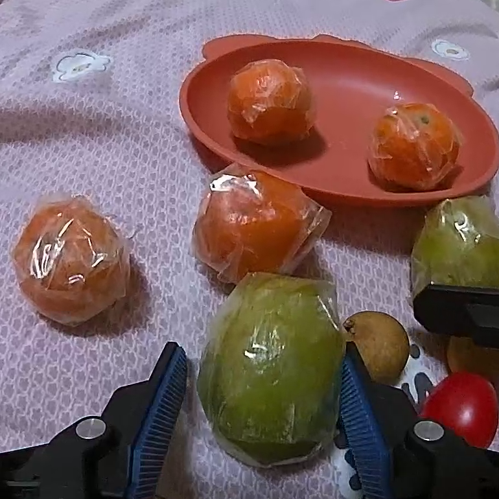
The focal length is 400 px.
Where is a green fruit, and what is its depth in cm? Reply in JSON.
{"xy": [270, 363], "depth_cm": 9.5}
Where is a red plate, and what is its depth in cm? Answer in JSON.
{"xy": [356, 80], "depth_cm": 21.2}
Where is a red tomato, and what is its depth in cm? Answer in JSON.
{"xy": [464, 404], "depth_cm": 11.1}
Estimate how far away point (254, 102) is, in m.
0.158
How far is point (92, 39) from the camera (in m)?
0.205
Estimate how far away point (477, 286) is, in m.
0.125
